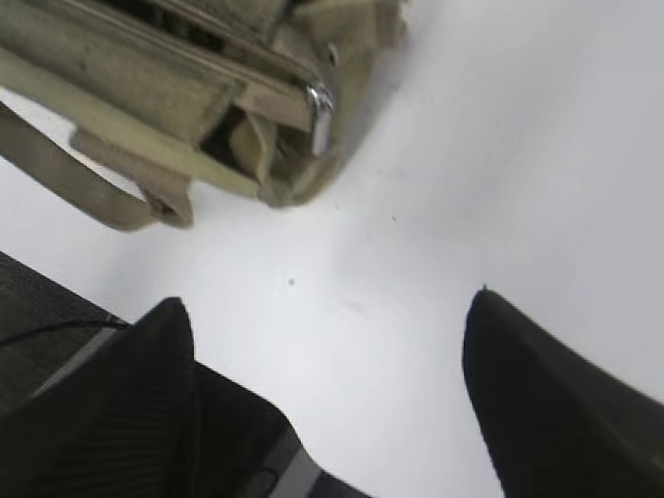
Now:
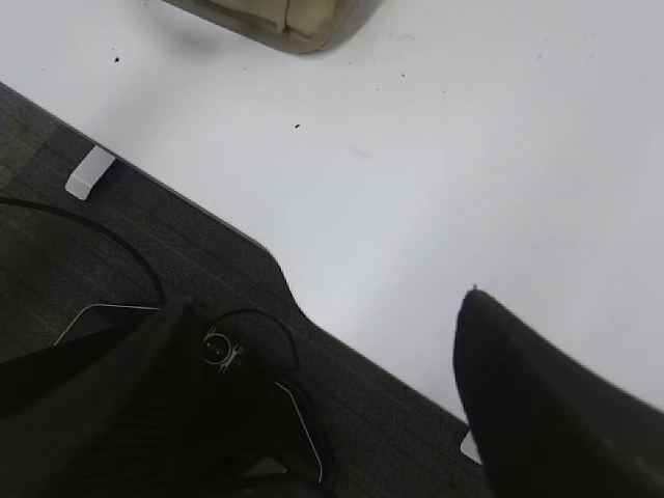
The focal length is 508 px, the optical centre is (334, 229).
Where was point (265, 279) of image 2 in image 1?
hidden
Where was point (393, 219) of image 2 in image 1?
[390, 377]
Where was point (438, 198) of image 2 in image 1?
[431, 354]
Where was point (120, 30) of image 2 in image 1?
hidden
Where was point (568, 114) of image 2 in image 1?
[560, 259]
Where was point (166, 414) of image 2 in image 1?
on the gripper
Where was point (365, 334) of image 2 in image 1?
[371, 483]
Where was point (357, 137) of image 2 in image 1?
[350, 293]
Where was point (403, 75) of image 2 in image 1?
[391, 219]
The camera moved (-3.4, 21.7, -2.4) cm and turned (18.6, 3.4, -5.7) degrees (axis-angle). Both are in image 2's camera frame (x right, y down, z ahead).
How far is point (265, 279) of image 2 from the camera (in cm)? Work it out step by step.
Same point in image 1: hidden, so can't triangulate
Estimated depth ≈ 107.1 cm
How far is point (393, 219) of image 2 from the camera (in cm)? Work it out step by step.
Same point in image 1: (390, 377)
Lens distortion: small
Corrected for the turn = (390, 377) rotated by (-18.6, -3.4, 5.7) degrees = (340, 586)
Shift in y = 586 - 219 = 367 px
Pixels from centre = 586 - 229 = 357 px
Depth = (focal length · move down - pixels from centre · move ahead) / shift = (508 · 21.7 - 357 · (-2.4)) / 367 = (11023.6 - (-856.8)) / 367 = 11880.4 / 367 = 32.4 cm
